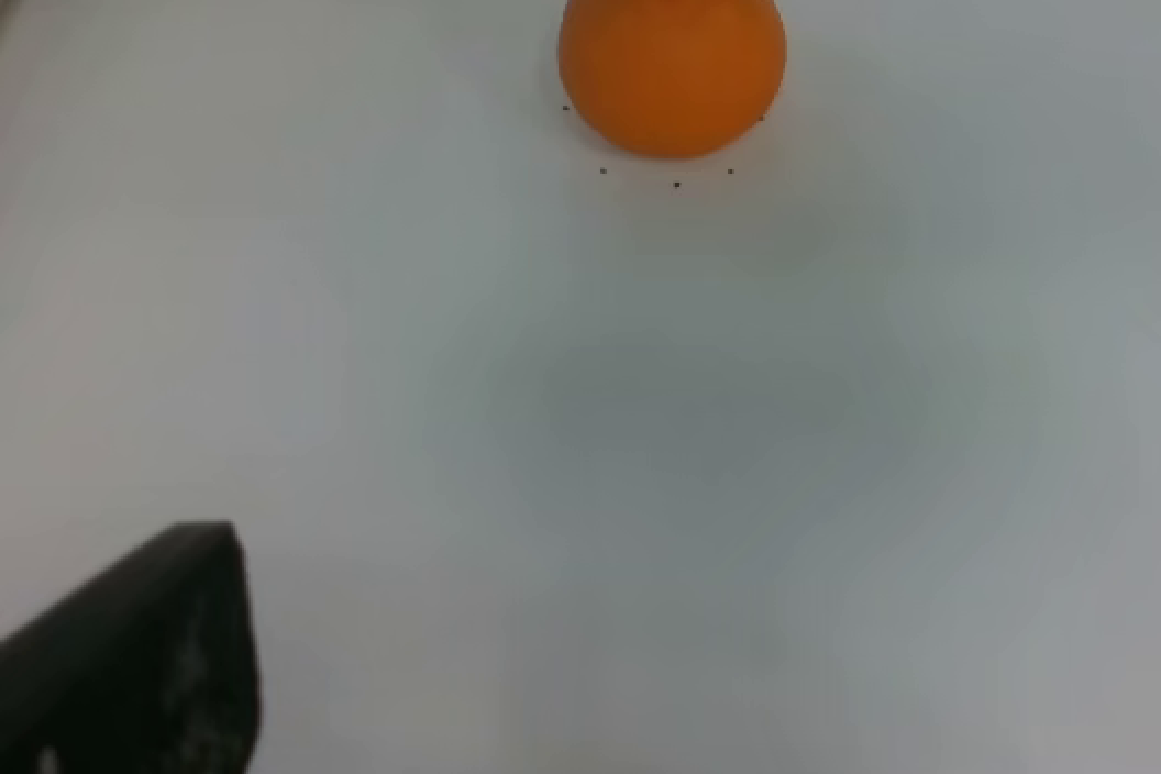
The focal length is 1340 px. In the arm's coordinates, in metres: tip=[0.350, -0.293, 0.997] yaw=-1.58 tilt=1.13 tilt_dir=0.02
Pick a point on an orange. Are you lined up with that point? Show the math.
Orange: pixel (671, 38)
Spot straight below the gripper: below the picture
Gap right in the picture: about -0.011 m
Gap up in the picture: about 0.265 m
Picture right, in the arm's axes = (cos(yaw), sin(yaw)) = (cos(-1.58), sin(-1.58)) = (-0.009, -1.000)
Picture up, in the arm's axes = (-sin(yaw), cos(yaw)) = (1.000, -0.009)
Move = gap right * picture right + gap up * picture up = -0.011 * (-0.009, -1.000) + 0.265 * (1.000, -0.009) = (0.265, 0.009) m
Target = tip + move = (0.350, -0.293) + (0.265, 0.009) = (0.615, -0.284) m
Length of the move = sqrt(0.265^2 + 0.009^2) = 0.265 m
Lined up (within 0.02 m)? 0.265 >= 0.02, so no
